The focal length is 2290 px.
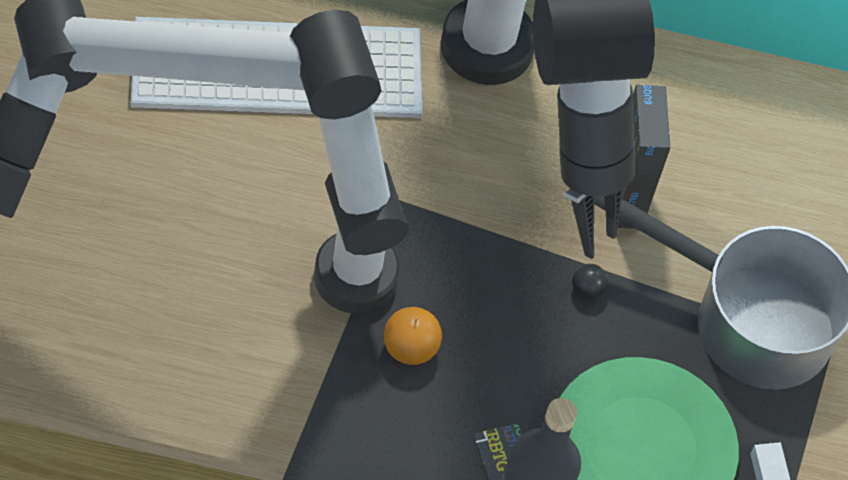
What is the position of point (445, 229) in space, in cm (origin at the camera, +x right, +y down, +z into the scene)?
(2.6, -1.3, 276.3)

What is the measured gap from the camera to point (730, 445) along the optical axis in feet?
8.65

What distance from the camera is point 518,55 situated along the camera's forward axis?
2864 millimetres

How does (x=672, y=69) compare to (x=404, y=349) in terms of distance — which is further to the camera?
(x=672, y=69)

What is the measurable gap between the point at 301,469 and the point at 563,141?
541 millimetres

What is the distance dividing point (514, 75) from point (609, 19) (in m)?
0.71

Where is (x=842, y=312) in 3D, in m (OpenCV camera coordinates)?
(0.494, 0.086, 2.701)

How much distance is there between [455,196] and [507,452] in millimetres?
347

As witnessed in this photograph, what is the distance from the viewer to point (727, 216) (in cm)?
281.4

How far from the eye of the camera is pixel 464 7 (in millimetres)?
2894

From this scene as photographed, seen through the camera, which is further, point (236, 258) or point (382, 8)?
point (382, 8)

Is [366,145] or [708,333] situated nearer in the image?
[366,145]

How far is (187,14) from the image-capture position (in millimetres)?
2888

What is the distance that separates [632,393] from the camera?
8.751 ft

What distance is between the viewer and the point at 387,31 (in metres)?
2.88

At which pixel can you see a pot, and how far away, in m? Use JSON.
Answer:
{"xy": [763, 300], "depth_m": 2.752}

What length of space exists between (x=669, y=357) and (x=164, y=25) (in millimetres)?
737

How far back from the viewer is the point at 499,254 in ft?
9.03
